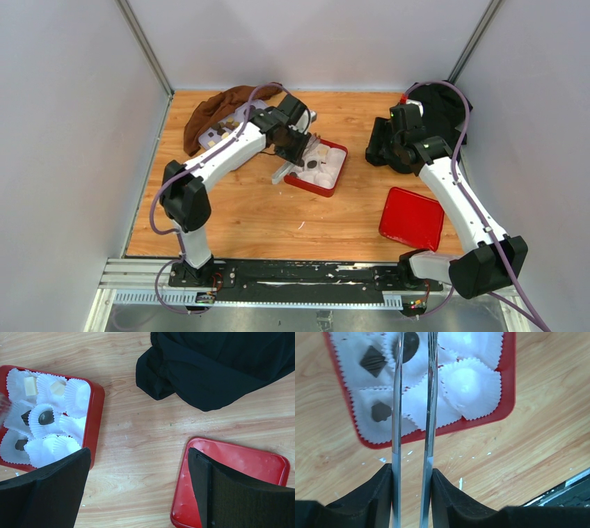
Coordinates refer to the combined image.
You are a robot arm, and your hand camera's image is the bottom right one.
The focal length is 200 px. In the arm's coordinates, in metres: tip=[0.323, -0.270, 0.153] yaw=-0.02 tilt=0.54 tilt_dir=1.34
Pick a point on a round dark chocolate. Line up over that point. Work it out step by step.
Round dark chocolate: pixel (412, 343)
Where the gripper would land: (402, 431)
Gap right in the image ≈ 0.011 m
Gap up in the image ≈ 0.098 m
Image right, in the arm's axes = (cos(yaw), sin(yaw)) = (cos(-0.02), sin(-0.02)) = (1.000, -0.020)
Image up, in the arm's axes = (-sin(yaw), cos(yaw)) = (0.020, 1.000)
Move = gap right * image right + gap up * image up = 0.011 * (1.000, -0.020) + 0.098 * (0.020, 1.000) = (0.013, 0.098) m
Goal = tip + move = (0.323, -0.270) + (0.013, 0.098) = (0.336, -0.172) m
Length of the move = sqrt(0.013^2 + 0.098^2) = 0.099 m
Already lined up (within 0.02 m)? 0.099 >= 0.02, so no
